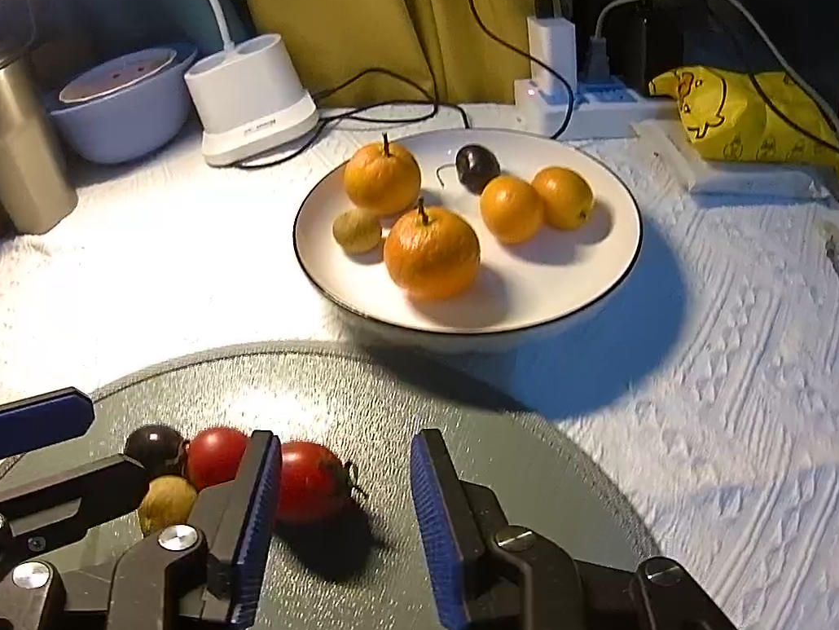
<question>Is the orange located at (431, 252) more than 9.8 centimetres in width?</question>
<answer>no</answer>
<question>If the orange located at (431, 252) marks the destination, how far should the white plate located at (544, 284) travel left/right, up/down and forward/back as the camera sees it? (Unit: centimetres) Round it.</question>
<answer>left 6 / up 1 / back 1</answer>
